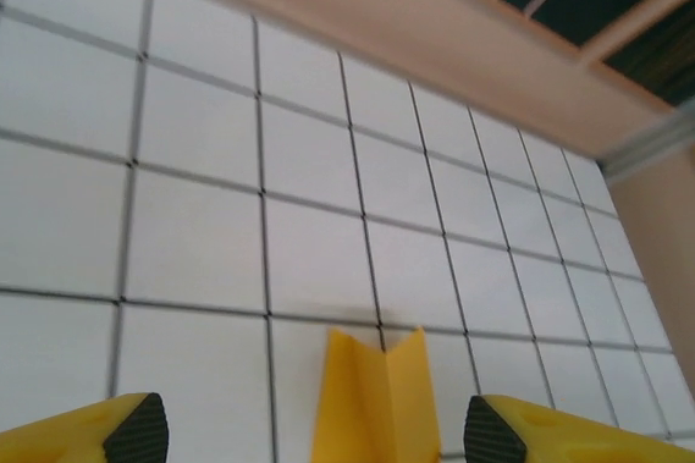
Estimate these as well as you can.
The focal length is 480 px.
Operator: in gripper-cam coordinates, is the part-folded orange-yellow paper at (378, 445) an up move or a down move?
Robot: down
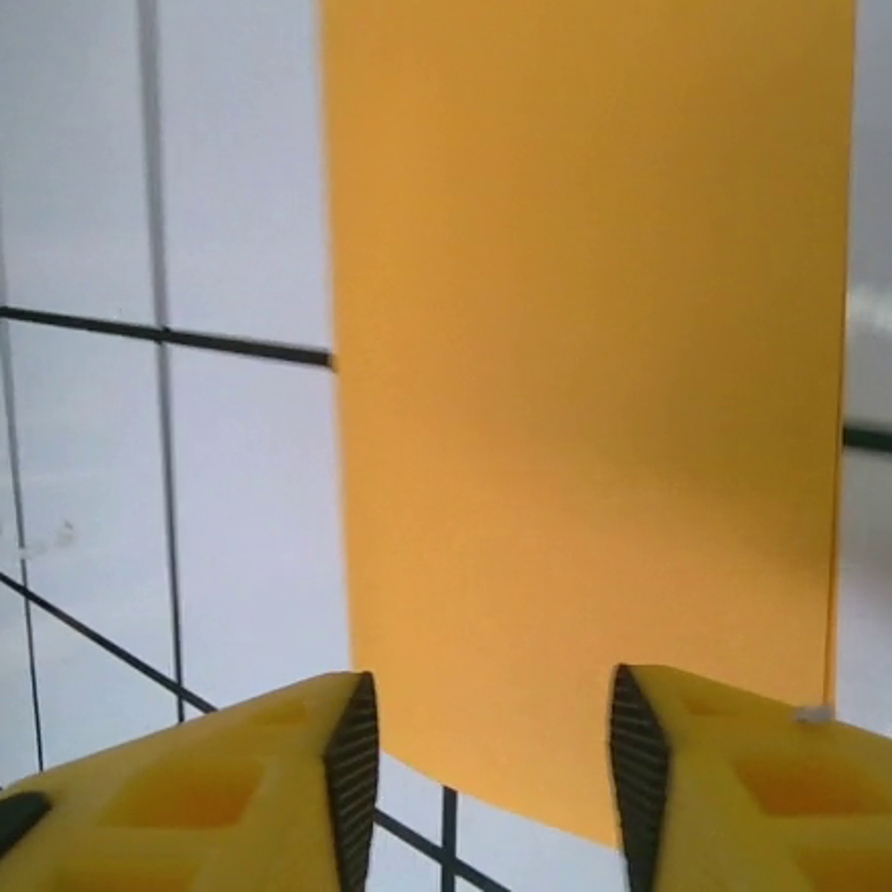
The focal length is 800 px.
Operator: in gripper-cam coordinates, is the orange-yellow sheet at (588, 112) an up move or a down move?
Robot: up
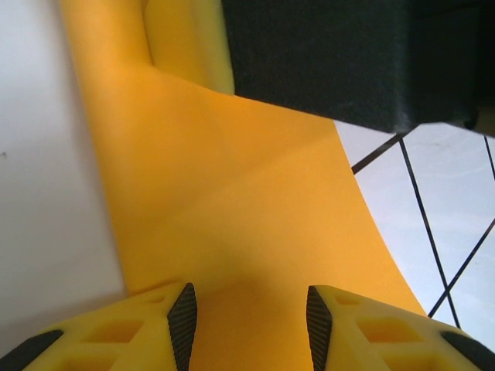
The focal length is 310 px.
Operator: in gripper-cam coordinates, is the orange-yellow sheet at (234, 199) an up move or a down move?
Robot: up
